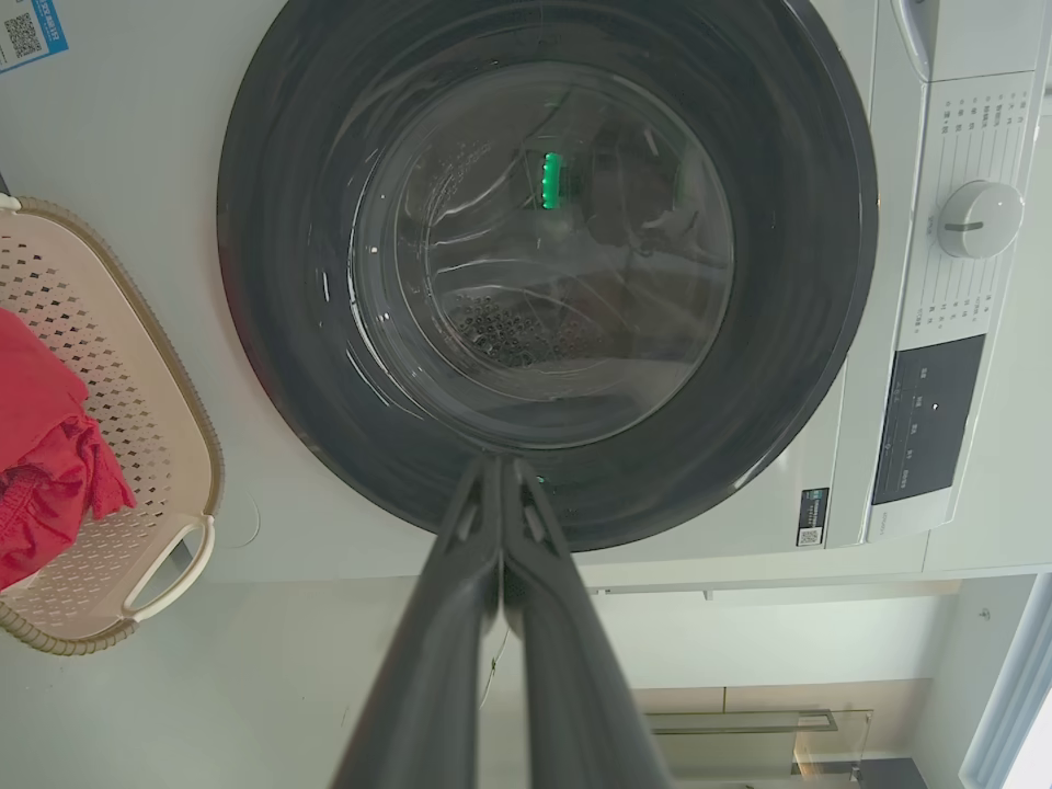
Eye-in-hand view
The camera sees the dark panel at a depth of 0.415 m.
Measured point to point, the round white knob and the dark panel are 0.152 m apart.
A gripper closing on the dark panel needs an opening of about 0.061 m.
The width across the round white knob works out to 0.052 m.
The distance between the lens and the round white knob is 0.344 m.
